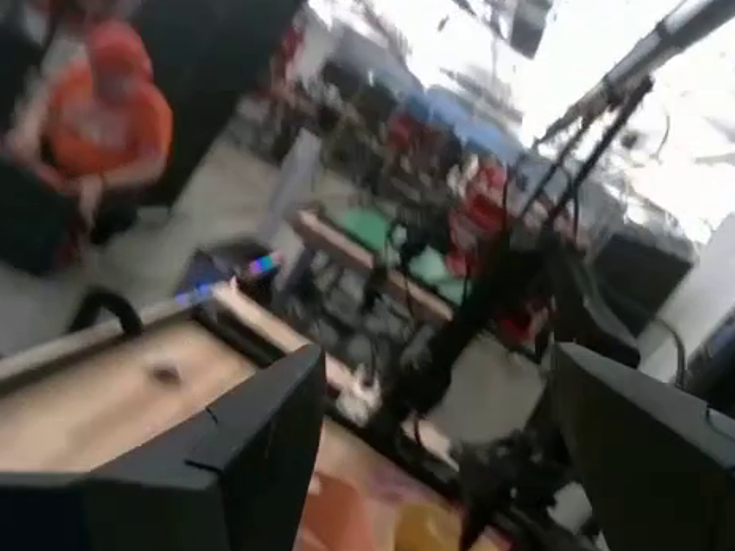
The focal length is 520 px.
The distance between the lens and the surface at x=629, y=250 is 4.5 m.
Comparing the surface at x=484, y=469 with the blurred wooden table at x=76, y=405, the object at greater depth is the blurred wooden table at x=76, y=405.
The blurred wooden table at x=76, y=405 and the surface at x=629, y=250 are 4.8 m apart.
Weighing the surface at x=8, y=124 against the surface at x=731, y=231 for camera distance, the nearer is the surface at x=8, y=124.
A straight line from the surface at x=731, y=231 to the surface at x=470, y=237 would be 3.1 m long.
From where the picture was taken, the surface at x=67, y=456 is about 0.5 m away.
